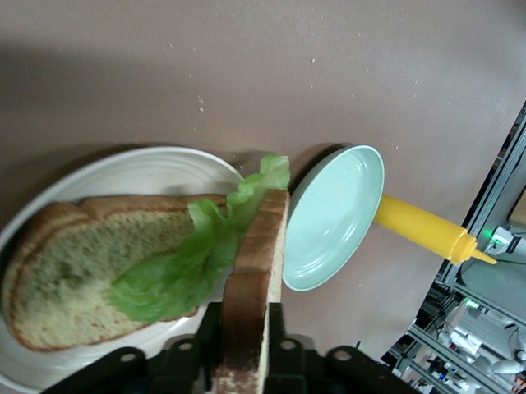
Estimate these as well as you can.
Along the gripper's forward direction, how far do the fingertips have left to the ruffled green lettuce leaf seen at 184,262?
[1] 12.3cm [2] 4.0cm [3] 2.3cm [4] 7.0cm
[4] 7.0cm
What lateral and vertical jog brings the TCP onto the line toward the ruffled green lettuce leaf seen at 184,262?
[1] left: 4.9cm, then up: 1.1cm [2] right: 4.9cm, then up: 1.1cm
[1] left: 4.9cm, then up: 1.1cm
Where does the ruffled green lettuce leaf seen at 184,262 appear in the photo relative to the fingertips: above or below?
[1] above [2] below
[1] above
